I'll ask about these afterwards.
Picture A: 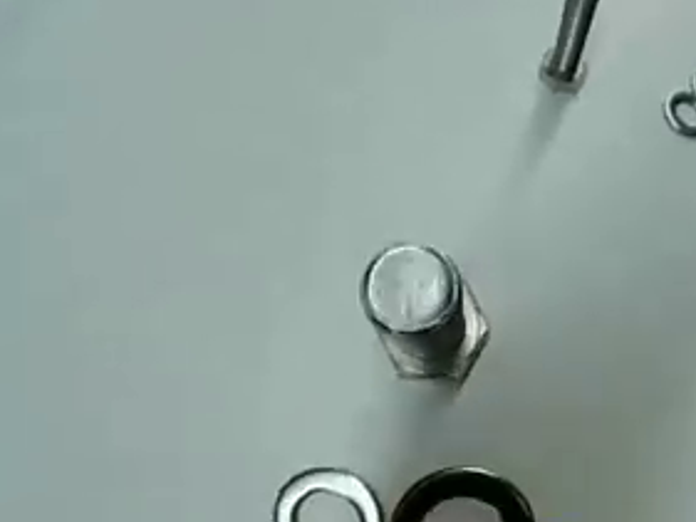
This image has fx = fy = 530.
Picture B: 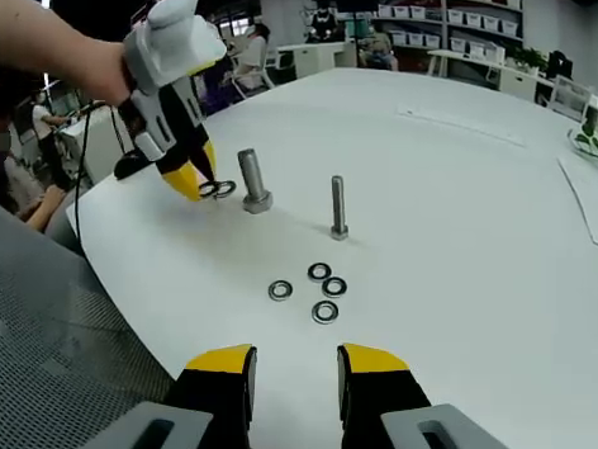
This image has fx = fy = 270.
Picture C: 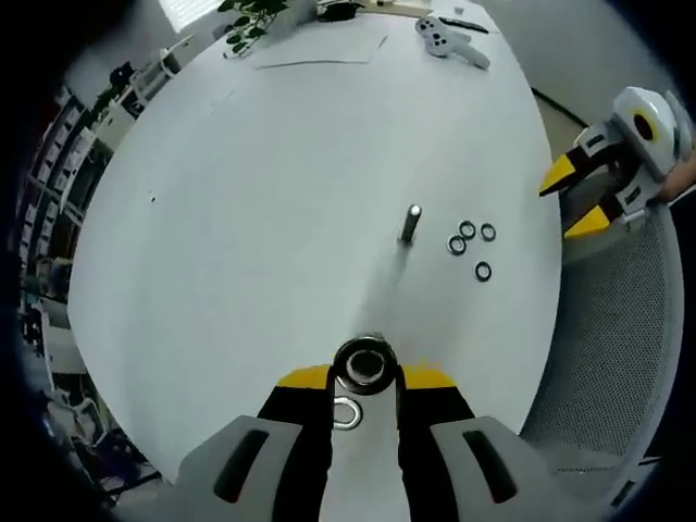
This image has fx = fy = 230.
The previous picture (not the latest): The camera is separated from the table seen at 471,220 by 24 cm.
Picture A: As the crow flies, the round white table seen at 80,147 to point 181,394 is 12 cm.
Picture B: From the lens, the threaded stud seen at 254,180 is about 28 cm away.
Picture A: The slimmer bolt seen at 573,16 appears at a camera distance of 14 cm.
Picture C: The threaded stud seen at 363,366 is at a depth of 13 cm.
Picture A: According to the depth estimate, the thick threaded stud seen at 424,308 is 10 cm from the camera.
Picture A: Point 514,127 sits 17 cm from the camera.
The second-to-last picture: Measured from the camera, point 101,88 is 17 cm away.
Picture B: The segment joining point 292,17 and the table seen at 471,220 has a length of 556 cm.
